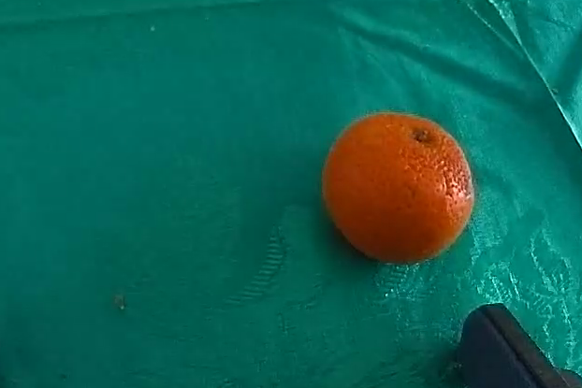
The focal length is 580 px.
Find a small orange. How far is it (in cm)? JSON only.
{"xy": [400, 188], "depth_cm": 11.0}
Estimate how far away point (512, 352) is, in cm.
9.0
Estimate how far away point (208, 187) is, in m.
0.14
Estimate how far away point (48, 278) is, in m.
0.12
